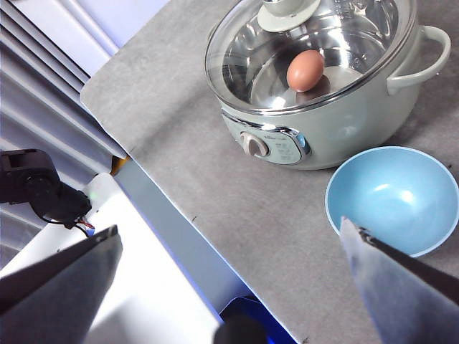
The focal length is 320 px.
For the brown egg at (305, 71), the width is 54 millimeters.
